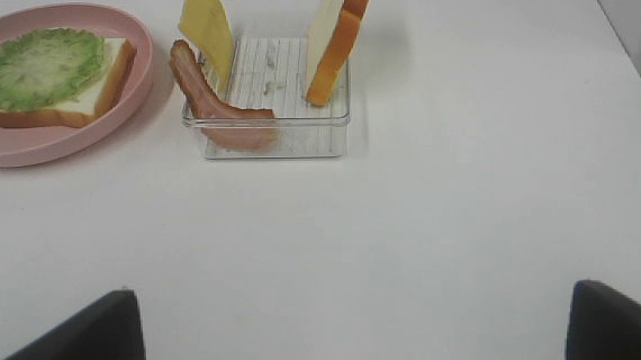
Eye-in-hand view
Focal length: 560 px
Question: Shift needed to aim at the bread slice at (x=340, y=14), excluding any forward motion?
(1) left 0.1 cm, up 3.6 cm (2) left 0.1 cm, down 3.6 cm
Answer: (1)

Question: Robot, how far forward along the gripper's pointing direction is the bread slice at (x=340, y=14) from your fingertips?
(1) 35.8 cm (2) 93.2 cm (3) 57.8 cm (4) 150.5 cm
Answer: (1)

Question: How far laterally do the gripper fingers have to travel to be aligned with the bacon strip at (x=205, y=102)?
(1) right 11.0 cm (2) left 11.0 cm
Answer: (2)

